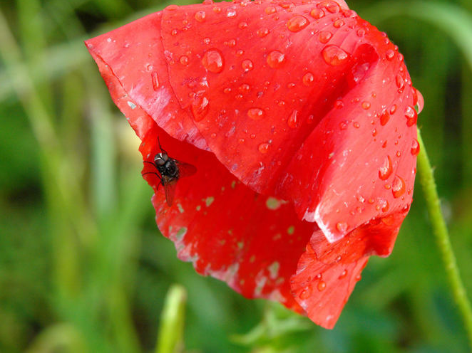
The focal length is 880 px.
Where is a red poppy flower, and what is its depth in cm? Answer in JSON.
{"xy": [271, 139], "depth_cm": 11.6}
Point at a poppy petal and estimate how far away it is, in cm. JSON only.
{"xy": [229, 225], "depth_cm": 13.6}
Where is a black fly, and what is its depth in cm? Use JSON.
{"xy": [169, 171], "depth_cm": 13.0}
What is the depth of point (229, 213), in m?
0.136
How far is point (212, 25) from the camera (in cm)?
12.1
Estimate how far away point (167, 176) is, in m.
0.131
